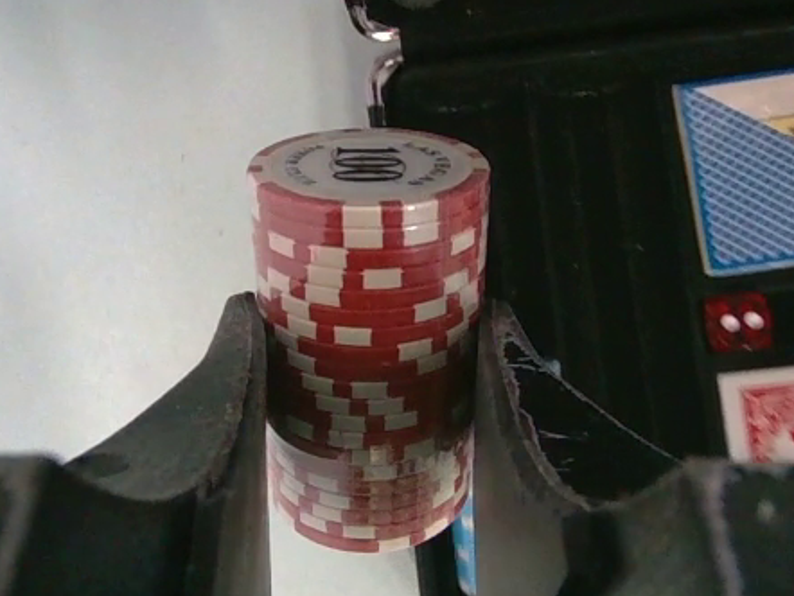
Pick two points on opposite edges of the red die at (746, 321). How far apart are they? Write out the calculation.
Real span ≈ 2.1 cm
Edge pixels: (704, 324), (771, 320)
Span in pixels = √((771 - 704)² + (324 - 320)²) = 67 px
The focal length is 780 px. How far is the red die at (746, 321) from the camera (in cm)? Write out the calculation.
Depth = focal length × real span / span in pixels = 780 × 2.1 / 67 = 24.4 cm
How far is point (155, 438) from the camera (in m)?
0.080
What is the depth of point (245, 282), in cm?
29.5
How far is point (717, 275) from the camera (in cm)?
25.1
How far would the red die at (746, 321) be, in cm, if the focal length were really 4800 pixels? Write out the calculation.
Depth = focal length × real span / span in pixels = 4800 × 2.1 / 67 = 150.4 cm
